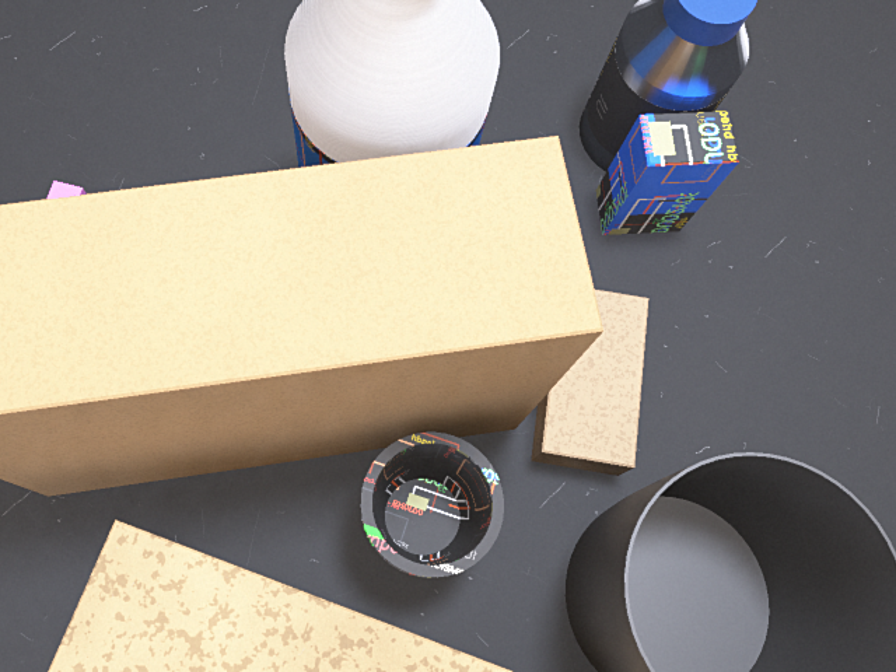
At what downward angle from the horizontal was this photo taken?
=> 72 deg
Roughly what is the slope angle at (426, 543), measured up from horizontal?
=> 0 deg
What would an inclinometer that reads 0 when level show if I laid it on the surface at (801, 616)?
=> 88 deg
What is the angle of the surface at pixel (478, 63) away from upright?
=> 28 deg
